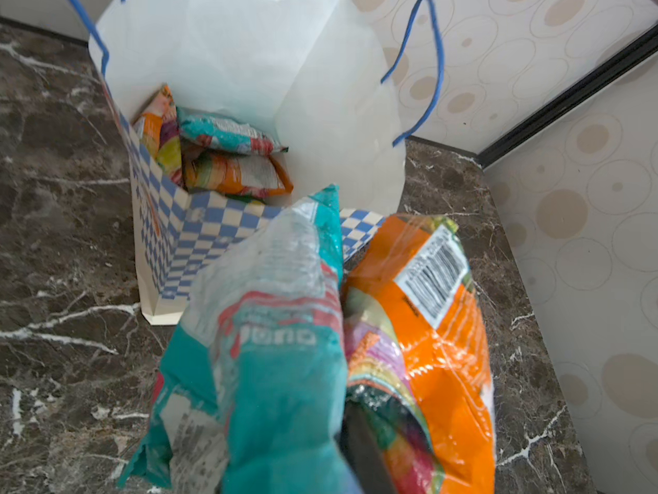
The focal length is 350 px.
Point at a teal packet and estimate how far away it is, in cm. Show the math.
Position in the image: (210, 130)
Endpoints: (180, 124), (280, 144)
Span in the image = √((280 - 180)² + (144 - 124)²) = 102 px
True span ≈ 12.6 cm
Depth = focal length · true span / span in the image = 350 · 12.6 / 102 = 43.2 cm
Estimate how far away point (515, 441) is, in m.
0.590
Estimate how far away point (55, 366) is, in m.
0.361
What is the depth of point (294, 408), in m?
0.064
